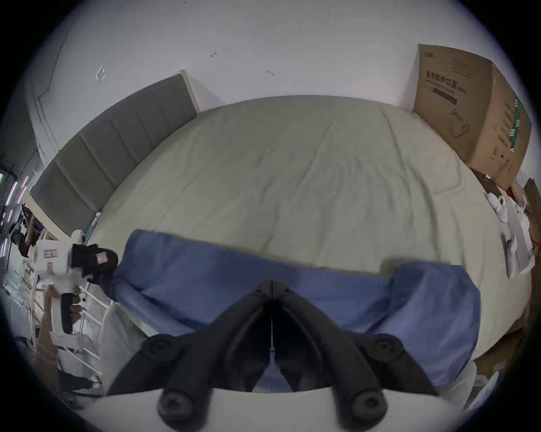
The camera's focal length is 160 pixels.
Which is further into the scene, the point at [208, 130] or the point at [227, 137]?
point at [208, 130]
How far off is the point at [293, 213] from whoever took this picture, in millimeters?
258
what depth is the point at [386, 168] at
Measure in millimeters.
288
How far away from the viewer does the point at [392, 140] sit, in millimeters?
358
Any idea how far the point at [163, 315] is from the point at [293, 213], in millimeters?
260
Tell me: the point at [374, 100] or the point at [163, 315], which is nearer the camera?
point at [163, 315]
